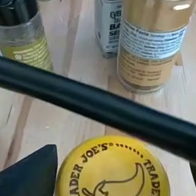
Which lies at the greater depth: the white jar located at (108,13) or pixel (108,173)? white jar located at (108,13)
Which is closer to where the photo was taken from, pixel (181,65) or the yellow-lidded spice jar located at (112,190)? yellow-lidded spice jar located at (112,190)
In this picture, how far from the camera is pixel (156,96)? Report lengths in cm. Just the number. 25.9
